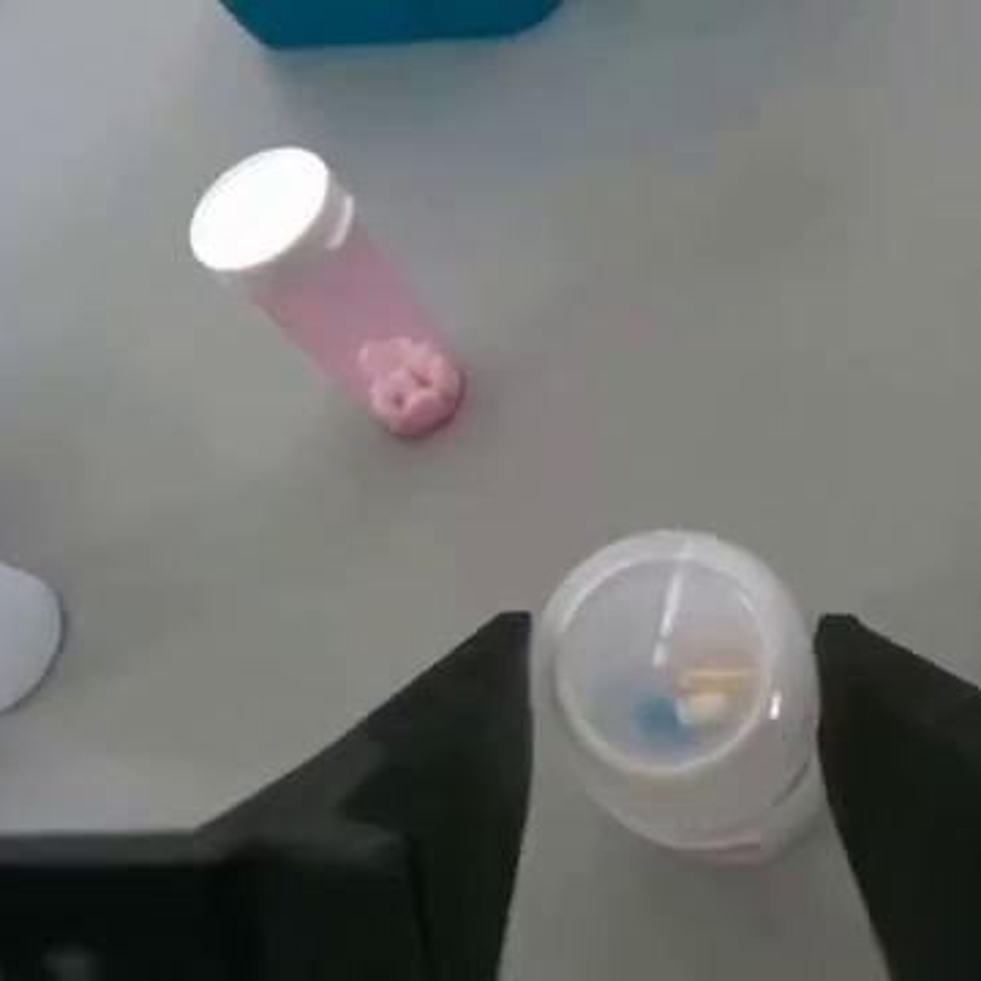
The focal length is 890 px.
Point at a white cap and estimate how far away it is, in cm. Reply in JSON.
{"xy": [273, 213], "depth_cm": 13.9}
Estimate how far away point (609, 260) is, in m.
0.195
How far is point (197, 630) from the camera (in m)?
0.176
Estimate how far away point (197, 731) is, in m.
0.167
